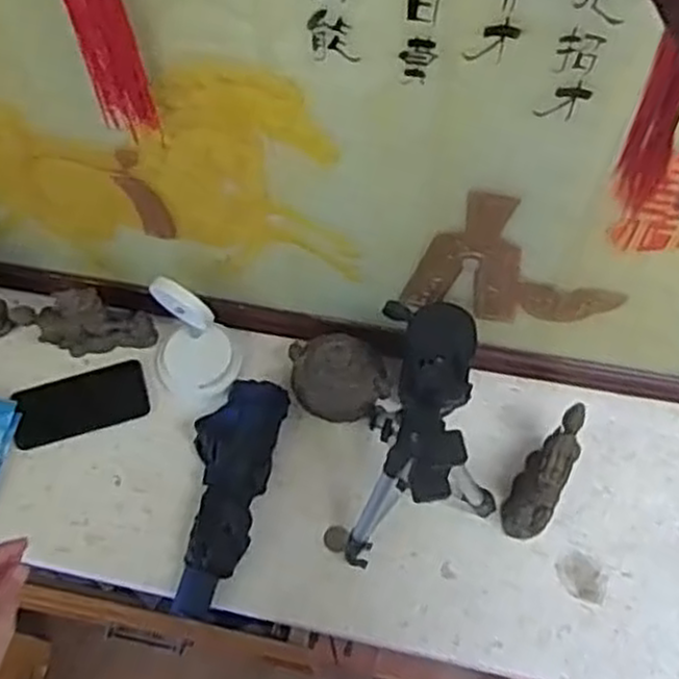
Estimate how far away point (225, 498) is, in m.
0.85
